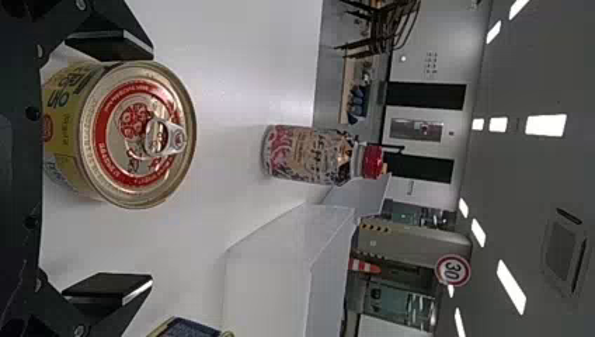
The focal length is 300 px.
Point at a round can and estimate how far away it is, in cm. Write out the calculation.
Pixel: (121, 120)
Edges: (119, 63), (119, 205)
Apparent span = 205 - 63 = 142 px
True span ≈ 6.9 cm
Distance from the camera = focal length · true span / apparent span = 300 · 6.9 / 142 = 14.6 cm
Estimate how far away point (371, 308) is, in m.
9.624
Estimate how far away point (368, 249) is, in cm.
825.6
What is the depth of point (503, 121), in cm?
604.1
